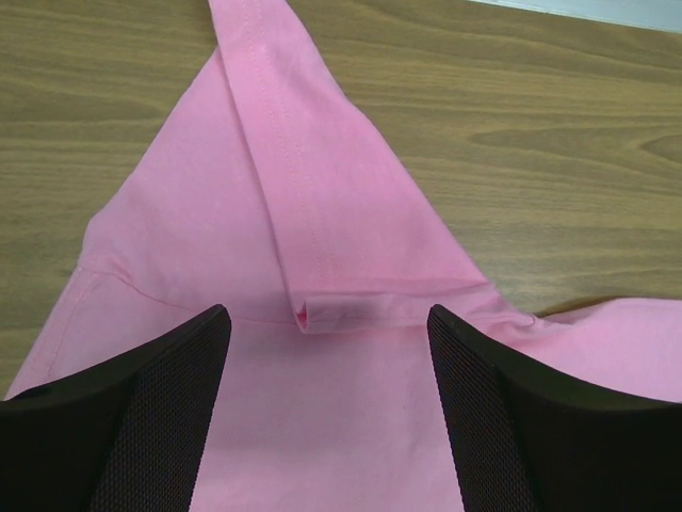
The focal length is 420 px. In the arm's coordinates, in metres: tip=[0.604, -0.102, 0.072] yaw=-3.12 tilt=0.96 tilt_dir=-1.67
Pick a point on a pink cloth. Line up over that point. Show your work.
Pink cloth: pixel (269, 205)
Going straight down, the gripper lands at: (315, 309)
Offset right in the picture ≈ -0.021 m
Offset up in the picture ≈ 0.047 m
Picture right, in the arm's axes = (cos(yaw), sin(yaw)) = (cos(-3.12), sin(-3.12)) = (-1.000, -0.022)
Picture up, in the arm's axes = (-sin(yaw), cos(yaw)) = (0.022, -1.000)
Move = offset right * picture right + offset up * picture up = -0.021 * (-1.000, -0.022) + 0.047 * (0.022, -1.000) = (0.022, -0.047) m
Goal = tip + move = (0.604, -0.102) + (0.022, -0.047) = (0.626, -0.149) m
Distance to move = sqrt(0.022^2 + (-0.047)^2) = 0.052 m
Already lined up (within 0.02 m)? 0.052 >= 0.02, so no
